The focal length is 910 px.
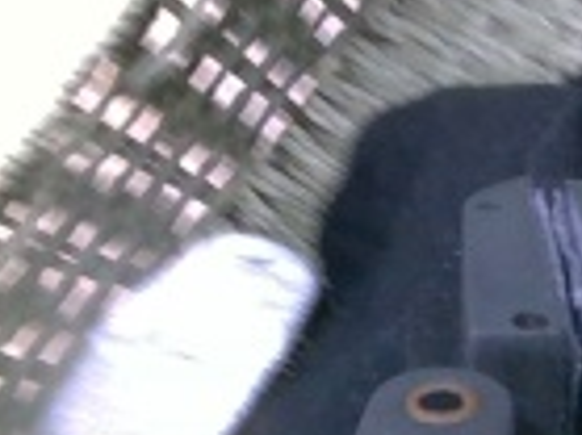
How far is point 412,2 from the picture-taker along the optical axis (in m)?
0.23

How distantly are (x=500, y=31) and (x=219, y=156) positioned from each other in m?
0.07

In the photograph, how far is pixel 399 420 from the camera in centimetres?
7.0

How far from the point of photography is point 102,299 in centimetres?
21.9

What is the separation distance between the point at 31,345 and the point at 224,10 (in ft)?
0.27

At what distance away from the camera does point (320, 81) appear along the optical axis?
0.757ft

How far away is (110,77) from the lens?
0.615 feet

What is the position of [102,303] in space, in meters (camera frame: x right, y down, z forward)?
(-0.041, 0.019, 0.220)

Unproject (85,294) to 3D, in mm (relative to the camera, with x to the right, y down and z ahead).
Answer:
(-44, 17, 214)

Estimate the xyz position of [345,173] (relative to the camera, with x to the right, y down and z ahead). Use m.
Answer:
(0.013, -0.010, 0.215)

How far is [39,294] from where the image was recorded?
205 millimetres

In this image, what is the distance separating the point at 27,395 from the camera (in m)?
0.22

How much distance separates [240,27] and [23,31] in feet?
0.15

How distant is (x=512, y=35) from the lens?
209 millimetres

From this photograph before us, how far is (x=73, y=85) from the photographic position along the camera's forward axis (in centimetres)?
18.4
